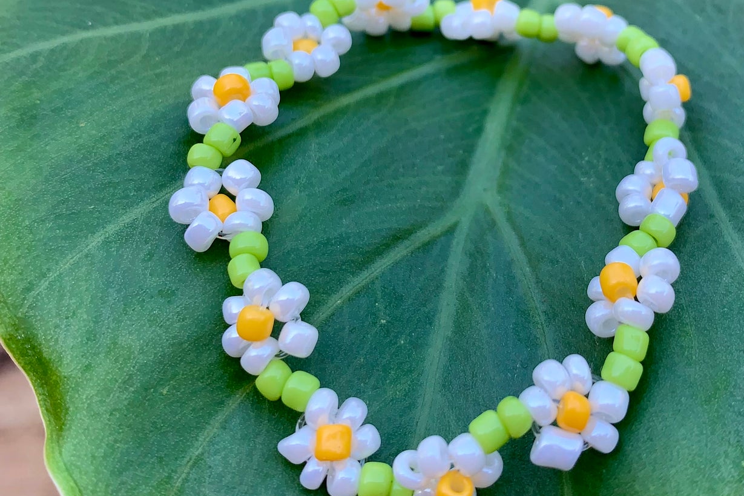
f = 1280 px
* **Euclidean distance the spot at (717, 143) to the daisy flower bead motif near (332, 443):** 0.06 m
* **the daisy flower bead motif near (332, 443) distance to camera:** 0.12 m
* **est. distance the beaded bracelet near (273, 303) to the spot at (98, 367):** 0.02 m
* **camera-to-beaded bracelet distance:** 0.13 m
* **the spot at (717, 143) camera distance:** 0.15 m
* **spatial distance the spot at (309, 117) to the spot at (220, 328):** 0.03 m
